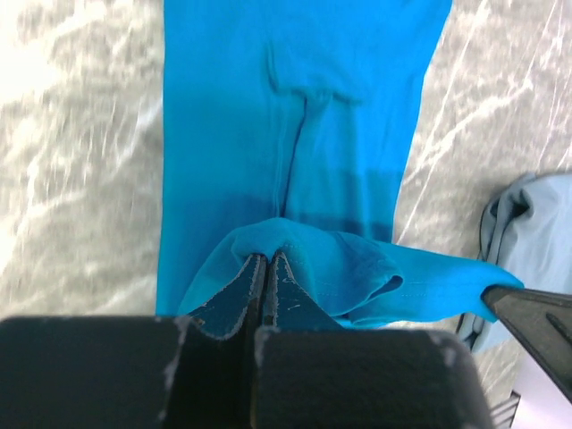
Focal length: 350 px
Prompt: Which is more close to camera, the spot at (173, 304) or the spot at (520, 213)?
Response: The spot at (173, 304)

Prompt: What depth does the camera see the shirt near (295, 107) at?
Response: 239 millimeters

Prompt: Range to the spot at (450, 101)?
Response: 332 millimeters

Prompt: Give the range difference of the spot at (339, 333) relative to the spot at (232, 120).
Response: -188 millimeters

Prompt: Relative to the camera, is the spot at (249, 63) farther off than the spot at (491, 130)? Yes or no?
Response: No

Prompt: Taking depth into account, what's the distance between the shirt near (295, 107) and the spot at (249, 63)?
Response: 43 millimeters

